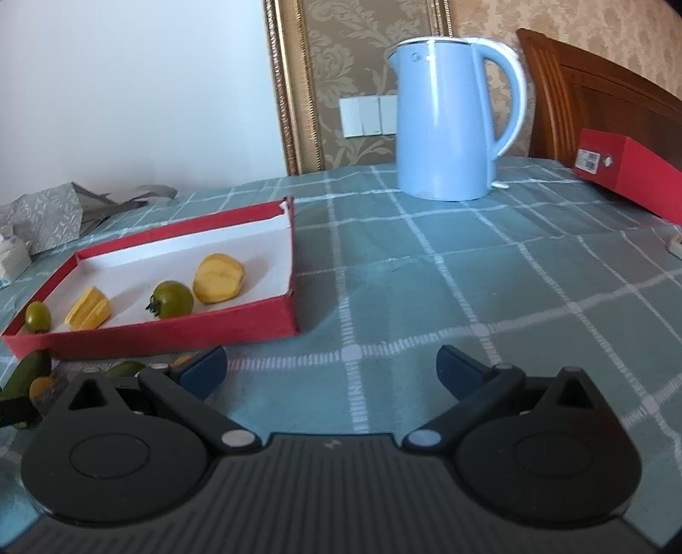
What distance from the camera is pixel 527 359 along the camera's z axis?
166 millimetres

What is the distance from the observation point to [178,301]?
8.67 inches

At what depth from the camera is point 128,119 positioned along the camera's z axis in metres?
0.65

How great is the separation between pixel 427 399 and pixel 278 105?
2.081ft

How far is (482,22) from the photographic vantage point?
0.56 meters

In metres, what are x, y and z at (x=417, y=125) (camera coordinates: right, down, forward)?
(0.118, -0.199, 0.397)

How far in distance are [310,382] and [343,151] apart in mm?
594

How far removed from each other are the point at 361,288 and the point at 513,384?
0.609 ft

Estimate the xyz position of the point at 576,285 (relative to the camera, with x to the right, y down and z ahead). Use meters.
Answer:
(0.213, 0.013, 0.216)

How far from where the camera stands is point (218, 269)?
0.26 meters

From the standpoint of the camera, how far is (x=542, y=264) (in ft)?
0.82

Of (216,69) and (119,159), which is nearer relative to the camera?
(216,69)

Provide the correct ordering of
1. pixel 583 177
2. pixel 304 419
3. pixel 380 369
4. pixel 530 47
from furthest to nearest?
pixel 530 47 → pixel 583 177 → pixel 380 369 → pixel 304 419

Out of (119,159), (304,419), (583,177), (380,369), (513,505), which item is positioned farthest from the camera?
(119,159)

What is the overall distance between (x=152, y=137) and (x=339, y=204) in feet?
1.96

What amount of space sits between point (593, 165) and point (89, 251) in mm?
811

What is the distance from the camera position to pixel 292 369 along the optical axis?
0.19 metres

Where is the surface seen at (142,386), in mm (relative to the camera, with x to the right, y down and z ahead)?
(-54, 33, 75)

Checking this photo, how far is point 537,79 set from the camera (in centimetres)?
56.8

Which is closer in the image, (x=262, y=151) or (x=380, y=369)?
(x=380, y=369)

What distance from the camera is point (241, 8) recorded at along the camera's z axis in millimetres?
551

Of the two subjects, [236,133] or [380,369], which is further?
[236,133]

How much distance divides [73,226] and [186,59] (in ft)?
1.56
